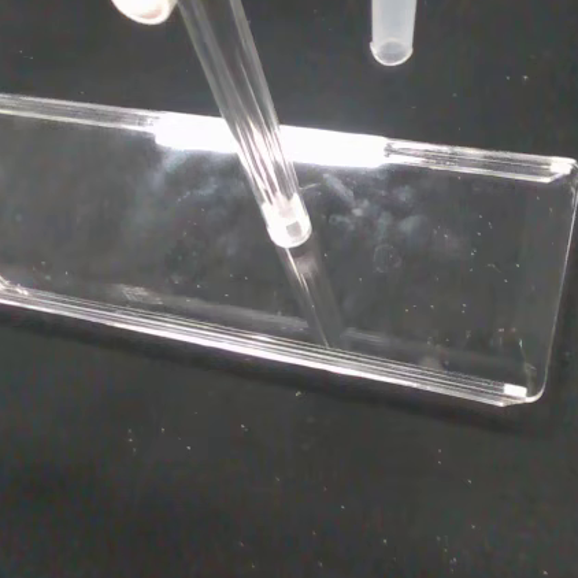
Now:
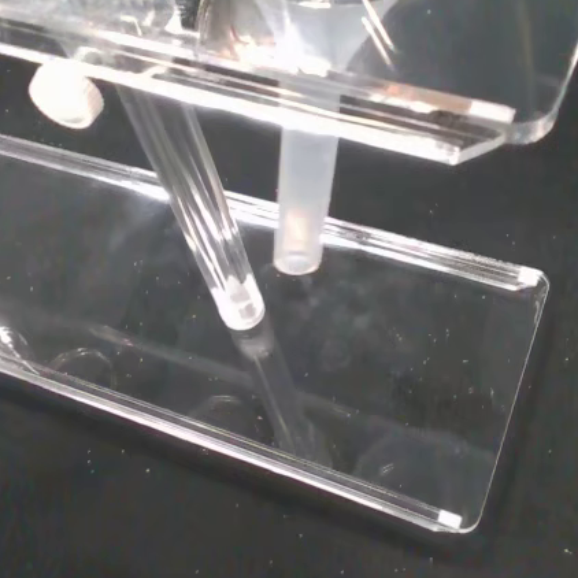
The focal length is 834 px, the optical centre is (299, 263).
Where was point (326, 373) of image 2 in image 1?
[376, 277]
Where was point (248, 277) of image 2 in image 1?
[294, 194]
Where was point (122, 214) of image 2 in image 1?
[157, 157]
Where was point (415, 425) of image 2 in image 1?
[469, 314]
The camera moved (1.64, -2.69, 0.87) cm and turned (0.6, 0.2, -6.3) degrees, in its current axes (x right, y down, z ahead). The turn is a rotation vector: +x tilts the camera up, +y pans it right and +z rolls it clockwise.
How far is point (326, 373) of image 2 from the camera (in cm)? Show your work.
Match in image 1: (376, 277)
Lens distortion: small
With the camera's turn undone = (376, 277) rotated by (-0.6, -0.2, 6.3) degrees = (371, 294)
Parallax in y = 294 - 373 = -79 px
Pixels from centre = 294 - 263 = 31 px
Depth = (focal length * move down - pixels from centre * move ahead) / parallax = (834 * (-2.69) - 31 * 0.87) / (-79) = (-2243.46 - 26.97) / (-79) = -2270.43 / (-79) = 28.7 cm
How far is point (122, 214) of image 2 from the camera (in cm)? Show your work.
Match in image 1: (157, 157)
Lens distortion: small
With the camera's turn undone = (157, 157) rotated by (-0.6, -0.2, 6.3) degrees = (166, 151)
Parallax in y = 151 - 214 = -63 px
Pixels from centre = 151 - 263 = -112 px
Depth = (focal length * move down - pixels from centre * move ahead) / parallax = (834 * (-2.69) - (-112) * 0.87) / (-63) = (-2243.46 - (-97.44)) / (-63) = -2146.02 / (-63) = 34.1 cm
